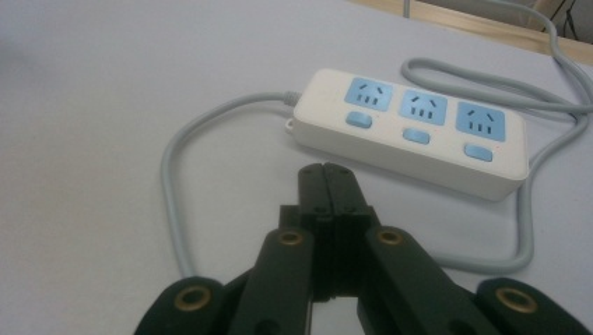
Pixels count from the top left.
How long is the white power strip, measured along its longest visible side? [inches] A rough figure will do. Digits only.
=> 6
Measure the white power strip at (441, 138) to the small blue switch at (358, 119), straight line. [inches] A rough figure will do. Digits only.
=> 2
